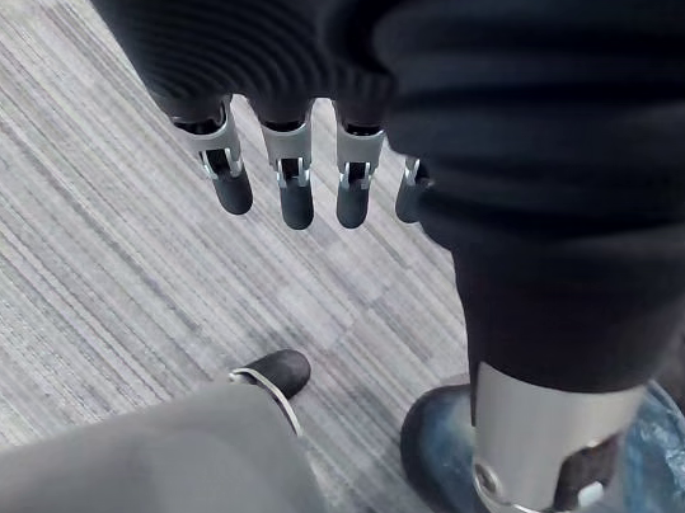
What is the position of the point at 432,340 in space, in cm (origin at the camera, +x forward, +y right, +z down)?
(55.7, 13.4, 12.5)

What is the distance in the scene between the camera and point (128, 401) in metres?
0.46

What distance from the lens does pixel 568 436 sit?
81 mm

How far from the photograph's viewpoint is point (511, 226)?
58 millimetres

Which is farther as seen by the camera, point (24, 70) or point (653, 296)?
point (24, 70)

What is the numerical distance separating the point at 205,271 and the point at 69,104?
278 millimetres

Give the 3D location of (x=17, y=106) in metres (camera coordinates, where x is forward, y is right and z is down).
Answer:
(0.518, -0.408, -0.188)

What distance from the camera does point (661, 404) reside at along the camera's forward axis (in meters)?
0.32

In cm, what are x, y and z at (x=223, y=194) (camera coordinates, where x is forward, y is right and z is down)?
(16.5, -4.9, -2.5)

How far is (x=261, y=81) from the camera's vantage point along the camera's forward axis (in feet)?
0.24

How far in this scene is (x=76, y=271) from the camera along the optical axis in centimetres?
48.4

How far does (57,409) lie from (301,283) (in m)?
0.31

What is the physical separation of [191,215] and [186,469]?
410 mm

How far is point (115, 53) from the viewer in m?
0.56

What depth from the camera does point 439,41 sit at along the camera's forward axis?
4.5cm

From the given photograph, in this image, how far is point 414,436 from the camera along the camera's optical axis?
1.656 feet

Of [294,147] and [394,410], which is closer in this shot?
[294,147]

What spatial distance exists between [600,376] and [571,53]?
59 mm

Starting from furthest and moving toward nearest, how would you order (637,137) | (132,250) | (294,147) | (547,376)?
(132,250)
(294,147)
(547,376)
(637,137)

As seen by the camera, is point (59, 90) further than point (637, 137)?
Yes

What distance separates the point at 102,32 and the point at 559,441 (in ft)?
2.32

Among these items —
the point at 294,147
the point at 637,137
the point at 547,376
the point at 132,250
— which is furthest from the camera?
the point at 132,250

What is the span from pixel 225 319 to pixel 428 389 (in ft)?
0.98
